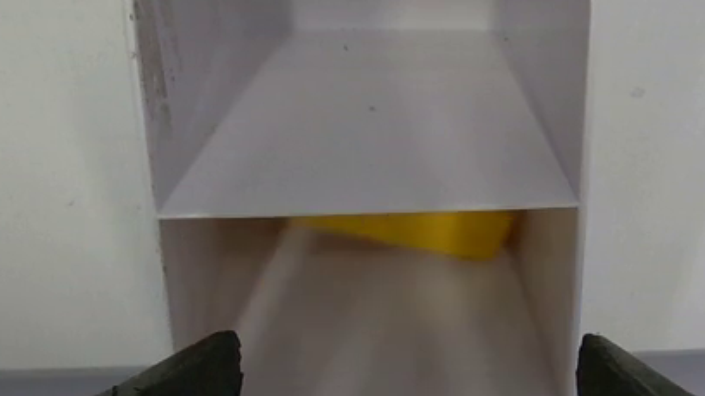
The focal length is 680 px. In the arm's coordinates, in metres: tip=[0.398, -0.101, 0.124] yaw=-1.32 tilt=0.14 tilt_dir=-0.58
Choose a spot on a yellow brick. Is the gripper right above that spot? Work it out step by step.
Yellow brick: at (413, 230)
Spot straight below the gripper: (382, 83)
Error right in the picture ~ 0.006 m
Error up in the picture ~ -0.021 m
Picture right, in the arm's axes = (cos(yaw), sin(yaw)) = (cos(-1.32), sin(-1.32)) = (0.248, -0.969)
Picture up, in the arm's axes = (-sin(yaw), cos(yaw)) = (0.969, 0.248)
Move = error right * picture right + error up * picture up = 0.006 * (0.248, -0.969) + (-0.021) * (0.969, 0.248) = (-0.019, -0.011) m
New position = tip + move = (0.398, -0.101) + (-0.019, -0.011) = (0.379, -0.112) m
Distance to move = sqrt((-0.019)**2 + (-0.011)**2) = 0.022 m
Lined up (within 0.02 m)? 0.022 >= 0.02, so no
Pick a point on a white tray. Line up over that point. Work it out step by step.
White tray: at (149, 106)
Spot straight below the gripper: (382, 83)
Error right in the picture ~ -0.049 m
Error up in the picture ~ 0.043 m (measured in the arm's xy plane; from this camera angle, the point appears below the landing spot)
Picture right, in the arm's axes = (cos(yaw), sin(yaw)) = (cos(-1.32), sin(-1.32)) = (0.248, -0.969)
Picture up, in the arm's axes = (-sin(yaw), cos(yaw)) = (0.969, 0.248)
Move = error right * picture right + error up * picture up = -0.049 * (0.248, -0.969) + 0.043 * (0.969, 0.248) = (0.030, 0.058) m
New position = tip + move = (0.398, -0.101) + (0.030, 0.058) = (0.428, -0.043) m
Distance to move = sqrt(0.030**2 + 0.058**2) = 0.065 m
Lined up before moving (within 0.02 m)? 0.065 >= 0.02, so no
